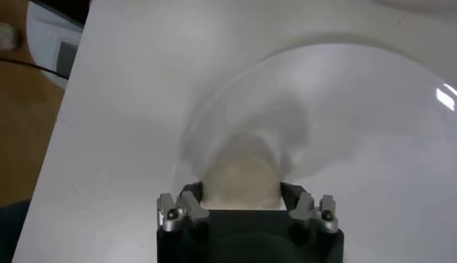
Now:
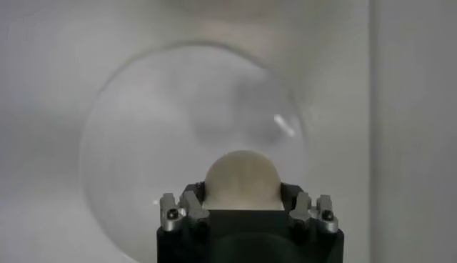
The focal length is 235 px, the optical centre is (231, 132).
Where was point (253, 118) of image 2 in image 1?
[410, 182]
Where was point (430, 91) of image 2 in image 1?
out of view
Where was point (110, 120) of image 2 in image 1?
[213, 144]
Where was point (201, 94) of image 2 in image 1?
[341, 132]
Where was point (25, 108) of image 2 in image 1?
[120, 106]
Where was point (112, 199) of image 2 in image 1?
hidden
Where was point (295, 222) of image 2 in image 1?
on the gripper
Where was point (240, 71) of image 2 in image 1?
[410, 109]
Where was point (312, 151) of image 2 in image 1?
out of view
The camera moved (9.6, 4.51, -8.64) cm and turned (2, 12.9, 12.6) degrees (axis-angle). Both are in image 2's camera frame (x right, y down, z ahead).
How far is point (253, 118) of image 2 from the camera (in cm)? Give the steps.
Same point in image 1: (410, 182)
Lens distortion: small
With the camera's turn undone = (410, 182) rotated by (-2, -12.9, -12.6) degrees = (345, 154)
Disparity in x = 345 - 253 = 92 px
Pixels from centre = 345 - 231 = 114 px
Depth = (focal length * move right - pixels from centre * move ahead) / disparity = (235 * 9.6 - 114 * (-8.64)) / 92 = (2256 - (-984.96)) / 92 = 3240.96 / 92 = 35.2 cm
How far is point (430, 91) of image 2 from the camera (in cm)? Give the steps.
Same point in image 1: out of view, so can't triangulate
Estimated depth ≈ 37.3 cm
